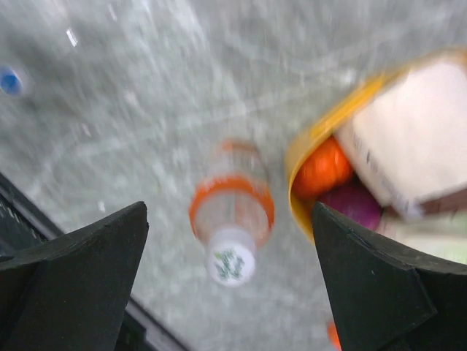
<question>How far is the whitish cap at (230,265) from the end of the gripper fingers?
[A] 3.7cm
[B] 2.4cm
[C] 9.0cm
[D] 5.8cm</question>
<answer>A</answer>
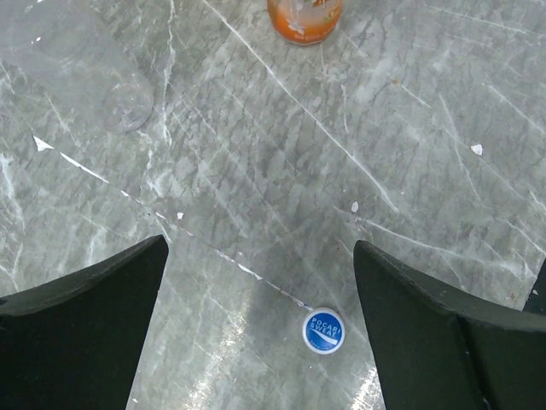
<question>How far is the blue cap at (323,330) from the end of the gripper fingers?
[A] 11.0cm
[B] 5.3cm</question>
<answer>A</answer>
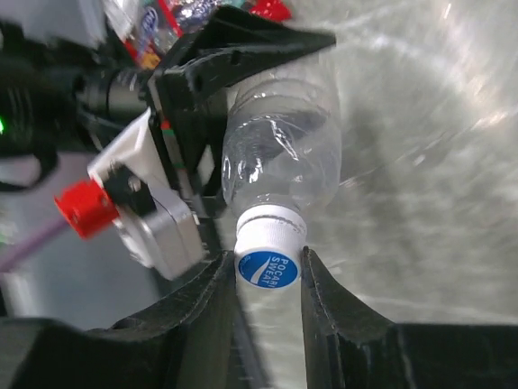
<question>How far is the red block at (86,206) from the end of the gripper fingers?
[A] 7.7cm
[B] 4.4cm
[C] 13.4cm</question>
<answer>A</answer>
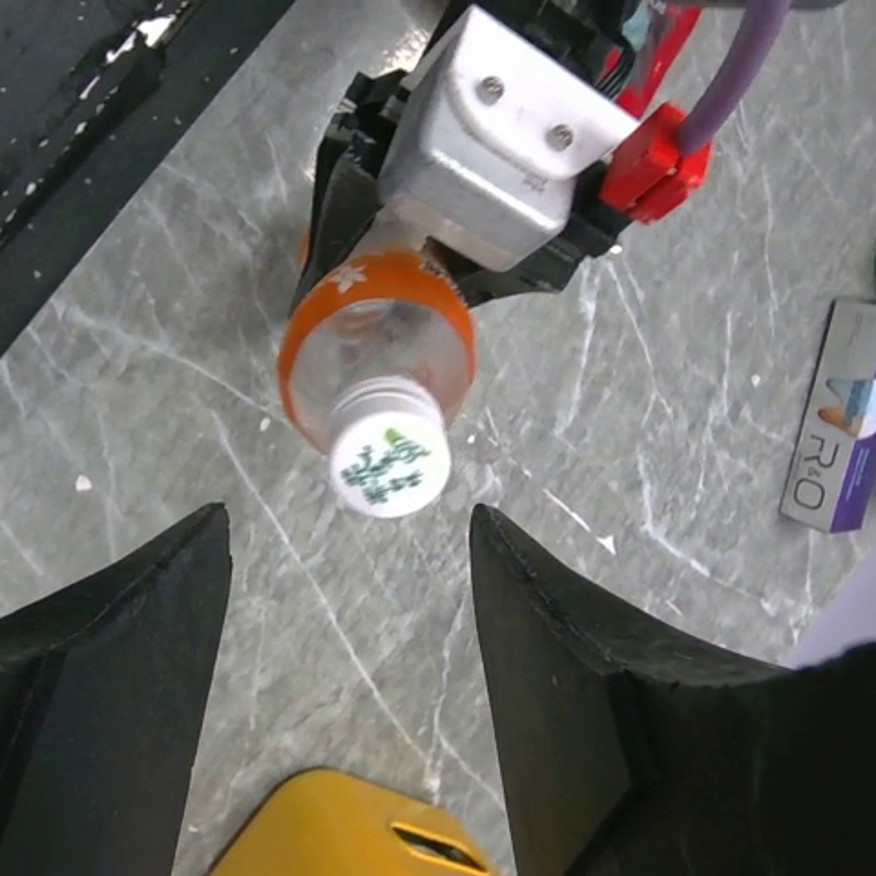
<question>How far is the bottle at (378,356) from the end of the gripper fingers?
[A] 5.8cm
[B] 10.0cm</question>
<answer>A</answer>
